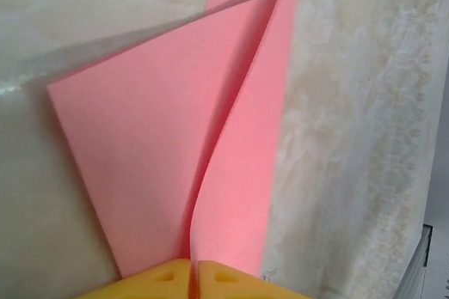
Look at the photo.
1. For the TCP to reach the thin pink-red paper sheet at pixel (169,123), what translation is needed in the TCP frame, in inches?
0.2 to the left / 1.7 up / 0.3 forward
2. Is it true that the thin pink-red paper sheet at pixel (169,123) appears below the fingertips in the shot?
no
